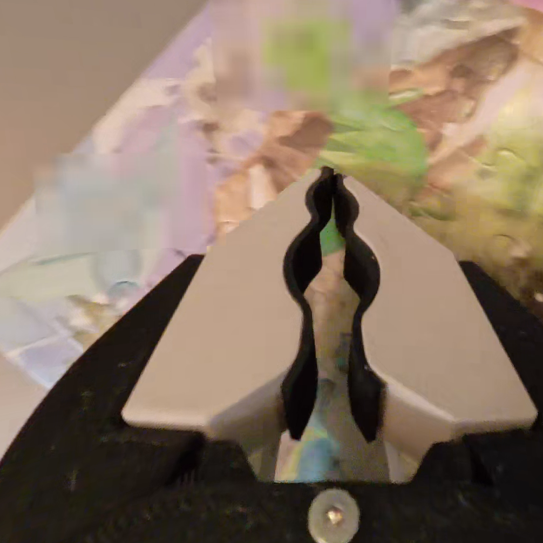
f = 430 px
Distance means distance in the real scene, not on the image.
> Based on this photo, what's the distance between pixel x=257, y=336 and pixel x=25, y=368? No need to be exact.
12 centimeters
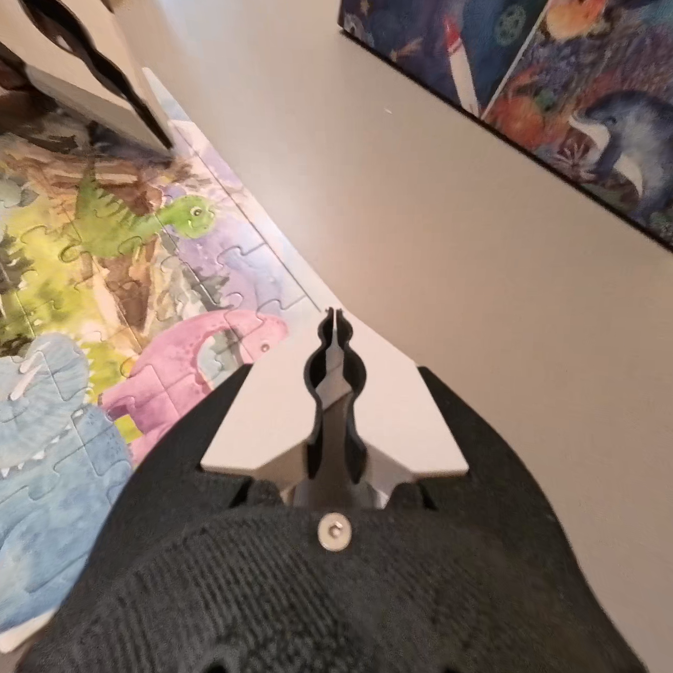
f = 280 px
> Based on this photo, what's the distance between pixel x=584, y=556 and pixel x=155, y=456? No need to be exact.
18 centimeters
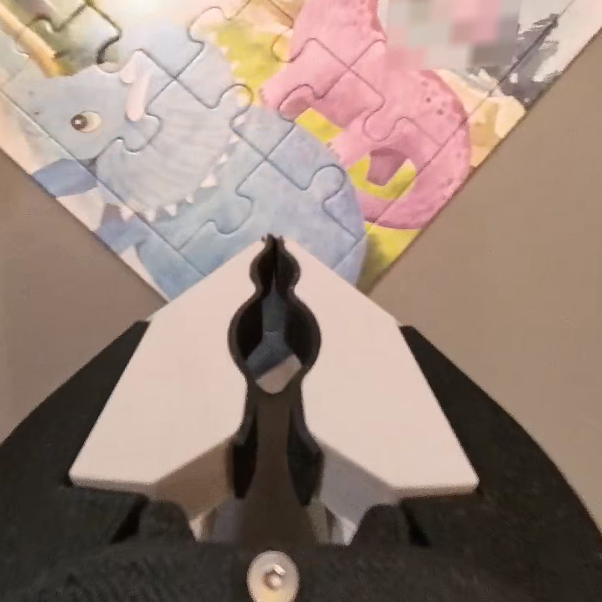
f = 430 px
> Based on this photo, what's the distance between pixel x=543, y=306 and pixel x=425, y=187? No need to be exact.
6 centimeters
